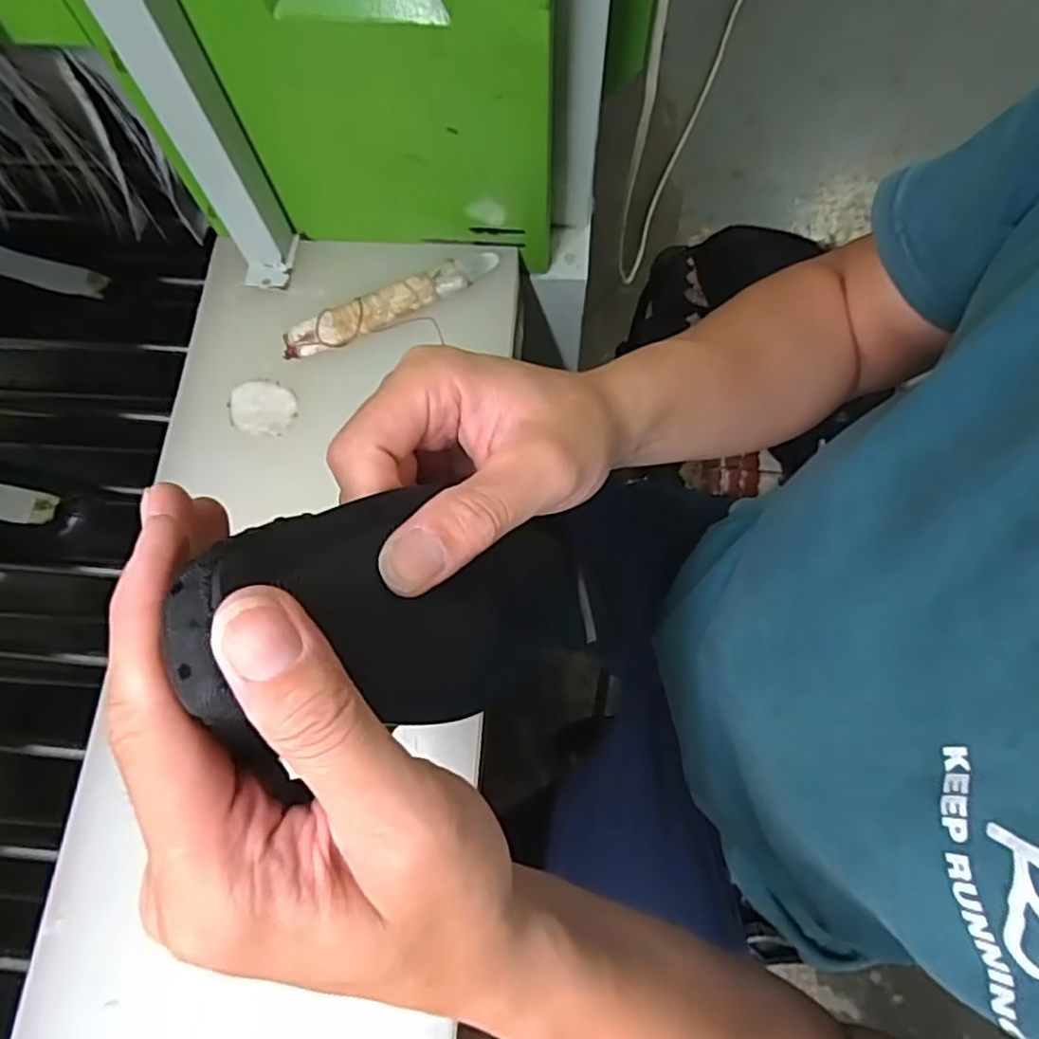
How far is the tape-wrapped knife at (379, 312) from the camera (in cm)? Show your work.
Edge pixels: (284, 347), (499, 262)
True size parallel to the image plane ≈ 16.8 cm
Size in the image = sqrt((499 - 284)^2 + (347 - 262)^2) = 231 px
Focal length ≈ 680 px
Depth = focal length * true size / size in the image = 680 * 16.8 / 231 = 49.5 cm
